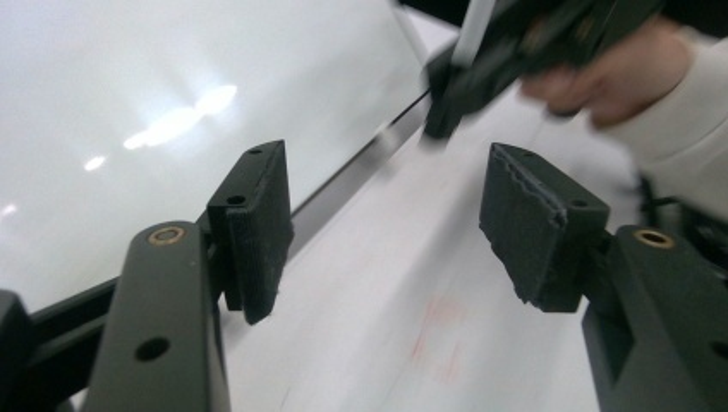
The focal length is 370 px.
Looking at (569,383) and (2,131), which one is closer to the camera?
(2,131)

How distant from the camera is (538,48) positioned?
171 mm

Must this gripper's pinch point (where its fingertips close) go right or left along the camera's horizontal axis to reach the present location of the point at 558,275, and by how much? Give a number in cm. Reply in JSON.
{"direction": "right", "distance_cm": 3.8}

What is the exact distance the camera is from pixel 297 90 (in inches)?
10.13

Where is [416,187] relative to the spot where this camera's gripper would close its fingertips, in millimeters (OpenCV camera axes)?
(39, -11, 208)

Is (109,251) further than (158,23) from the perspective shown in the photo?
No

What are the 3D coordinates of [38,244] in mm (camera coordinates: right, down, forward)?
(-137, 16, 156)

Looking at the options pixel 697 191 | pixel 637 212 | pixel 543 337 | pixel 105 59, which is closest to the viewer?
pixel 105 59

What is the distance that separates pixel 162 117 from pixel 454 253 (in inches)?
8.17

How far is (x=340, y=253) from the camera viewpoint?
261 millimetres

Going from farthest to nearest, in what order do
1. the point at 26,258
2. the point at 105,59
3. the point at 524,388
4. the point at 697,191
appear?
the point at 697,191 → the point at 524,388 → the point at 105,59 → the point at 26,258

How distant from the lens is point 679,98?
0.762 ft

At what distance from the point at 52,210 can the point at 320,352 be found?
0.484 ft

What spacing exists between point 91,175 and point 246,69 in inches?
4.28

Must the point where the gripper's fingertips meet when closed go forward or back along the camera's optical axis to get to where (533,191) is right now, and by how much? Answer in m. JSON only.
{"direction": "back", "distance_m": 0.021}

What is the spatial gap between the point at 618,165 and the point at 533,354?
25.5cm

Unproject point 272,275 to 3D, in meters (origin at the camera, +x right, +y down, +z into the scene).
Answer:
(-0.022, 0.016, 0.087)

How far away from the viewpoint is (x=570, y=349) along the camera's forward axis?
237 mm

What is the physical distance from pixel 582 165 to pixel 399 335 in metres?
0.274

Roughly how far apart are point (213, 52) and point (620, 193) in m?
0.368

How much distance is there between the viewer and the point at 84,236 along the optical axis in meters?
0.166

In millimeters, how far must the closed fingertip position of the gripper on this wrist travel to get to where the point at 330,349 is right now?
141

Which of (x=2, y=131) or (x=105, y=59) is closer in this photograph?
(x=2, y=131)

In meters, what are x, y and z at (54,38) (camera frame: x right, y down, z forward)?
(-0.144, -0.078, 0.172)

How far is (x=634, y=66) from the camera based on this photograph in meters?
0.219

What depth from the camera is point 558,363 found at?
231 millimetres

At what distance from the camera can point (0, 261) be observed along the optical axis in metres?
0.148
